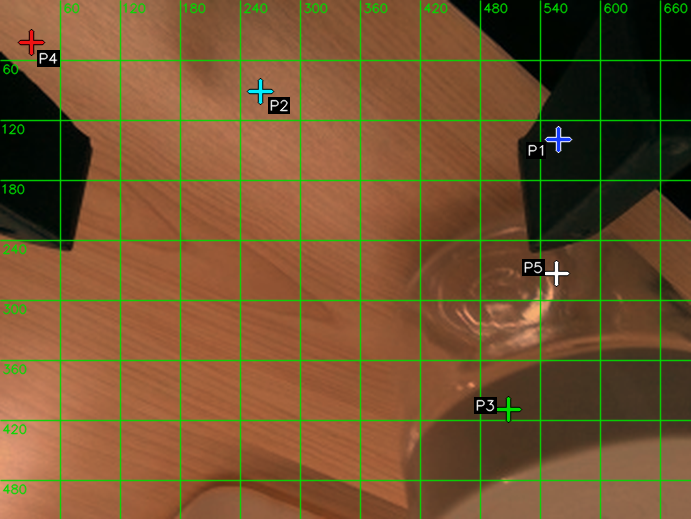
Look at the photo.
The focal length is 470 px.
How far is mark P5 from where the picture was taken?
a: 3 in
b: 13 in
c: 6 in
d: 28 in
c: 6 in

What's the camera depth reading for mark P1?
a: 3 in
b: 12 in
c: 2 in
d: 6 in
a: 3 in

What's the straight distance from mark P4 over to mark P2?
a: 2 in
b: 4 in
a: 2 in

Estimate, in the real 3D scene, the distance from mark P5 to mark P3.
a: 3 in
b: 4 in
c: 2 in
a: 3 in

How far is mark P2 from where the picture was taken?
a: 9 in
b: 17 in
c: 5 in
c: 5 in

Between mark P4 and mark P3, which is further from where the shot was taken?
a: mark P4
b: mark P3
a: mark P4

